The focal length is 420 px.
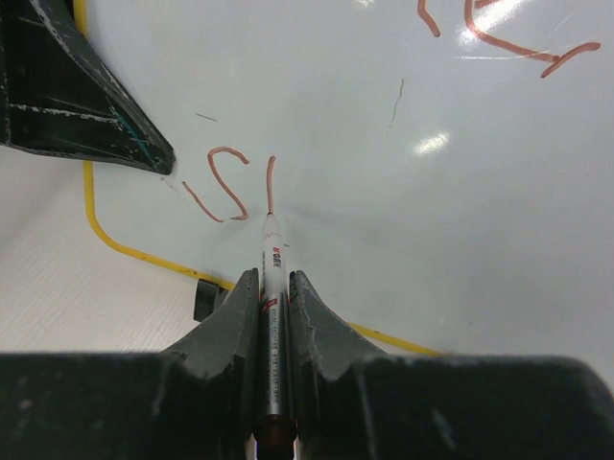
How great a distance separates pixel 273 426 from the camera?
88 mm

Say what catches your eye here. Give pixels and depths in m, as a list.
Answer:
- marker (271, 264): 0.168 m

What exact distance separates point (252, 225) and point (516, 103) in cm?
14.2

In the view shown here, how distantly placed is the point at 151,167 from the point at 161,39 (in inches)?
2.56

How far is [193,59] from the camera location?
0.19 m

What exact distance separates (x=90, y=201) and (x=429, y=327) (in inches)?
8.62

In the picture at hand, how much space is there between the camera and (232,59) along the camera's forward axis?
191mm

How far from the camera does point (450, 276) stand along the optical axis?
23.0 centimetres

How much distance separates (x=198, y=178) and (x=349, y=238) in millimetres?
90

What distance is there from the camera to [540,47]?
0.17m

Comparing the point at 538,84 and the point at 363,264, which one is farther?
the point at 363,264

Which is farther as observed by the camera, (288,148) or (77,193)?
(77,193)

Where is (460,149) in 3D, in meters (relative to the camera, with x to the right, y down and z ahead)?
(0.070, -0.037, 0.194)

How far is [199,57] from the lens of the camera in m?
0.19

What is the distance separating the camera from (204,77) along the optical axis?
0.20 meters

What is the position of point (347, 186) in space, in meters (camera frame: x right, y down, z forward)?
(0.020, -0.022, 0.214)

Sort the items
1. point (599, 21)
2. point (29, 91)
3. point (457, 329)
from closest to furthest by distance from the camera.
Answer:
point (599, 21)
point (29, 91)
point (457, 329)

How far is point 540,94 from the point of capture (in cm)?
17.7
